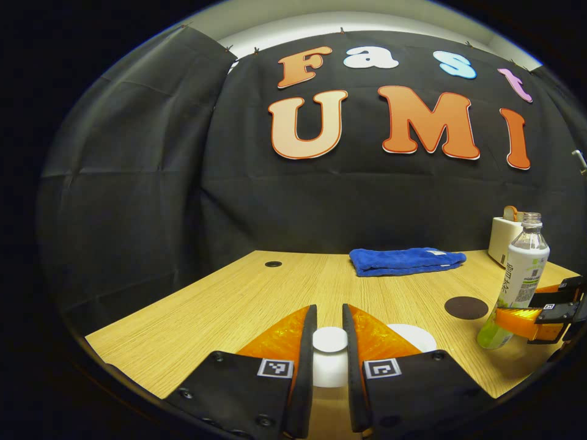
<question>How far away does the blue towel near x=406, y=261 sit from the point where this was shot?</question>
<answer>48.9 cm.</answer>
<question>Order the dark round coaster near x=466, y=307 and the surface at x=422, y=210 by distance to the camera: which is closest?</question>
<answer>The dark round coaster near x=466, y=307.</answer>
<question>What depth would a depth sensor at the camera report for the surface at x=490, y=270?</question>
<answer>33.1 cm.</answer>
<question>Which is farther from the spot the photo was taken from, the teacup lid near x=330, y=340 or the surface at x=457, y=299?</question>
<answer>The surface at x=457, y=299.</answer>
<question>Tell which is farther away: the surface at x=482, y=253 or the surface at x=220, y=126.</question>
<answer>The surface at x=220, y=126.</answer>
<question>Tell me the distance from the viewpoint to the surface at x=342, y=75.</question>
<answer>58.5 cm.</answer>
